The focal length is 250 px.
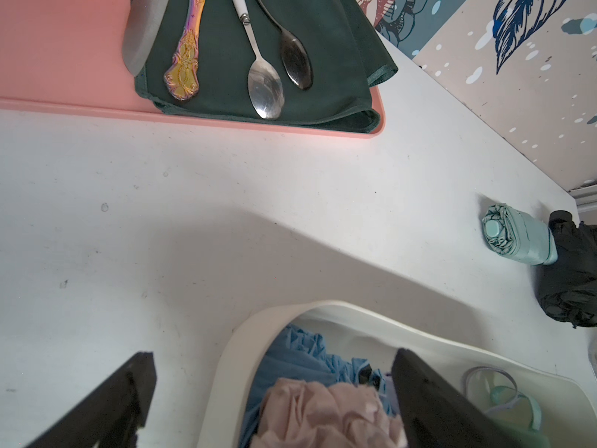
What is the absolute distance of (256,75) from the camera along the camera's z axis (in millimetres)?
224

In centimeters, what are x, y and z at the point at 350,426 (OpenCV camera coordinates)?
(1.9, 7.0, 9.6)

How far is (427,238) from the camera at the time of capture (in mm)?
321

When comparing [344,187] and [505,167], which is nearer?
[344,187]

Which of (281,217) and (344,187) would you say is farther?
(344,187)

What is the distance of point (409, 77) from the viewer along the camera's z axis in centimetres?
38.5

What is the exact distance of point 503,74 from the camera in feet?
1.478

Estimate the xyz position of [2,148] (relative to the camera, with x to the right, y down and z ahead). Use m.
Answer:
(-0.175, -0.042, 0.131)

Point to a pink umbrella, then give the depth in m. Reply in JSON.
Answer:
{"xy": [327, 411], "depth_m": 0.098}

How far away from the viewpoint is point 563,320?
1.379 ft

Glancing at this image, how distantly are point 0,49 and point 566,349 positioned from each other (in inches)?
28.96

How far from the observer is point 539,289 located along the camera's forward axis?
0.433 meters

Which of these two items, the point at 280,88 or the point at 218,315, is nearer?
the point at 218,315

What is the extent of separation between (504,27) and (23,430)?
0.637 meters

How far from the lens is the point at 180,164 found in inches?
7.23

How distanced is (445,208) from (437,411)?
1.073 feet

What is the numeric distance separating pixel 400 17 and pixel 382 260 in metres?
0.348

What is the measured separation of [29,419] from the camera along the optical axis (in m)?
0.117
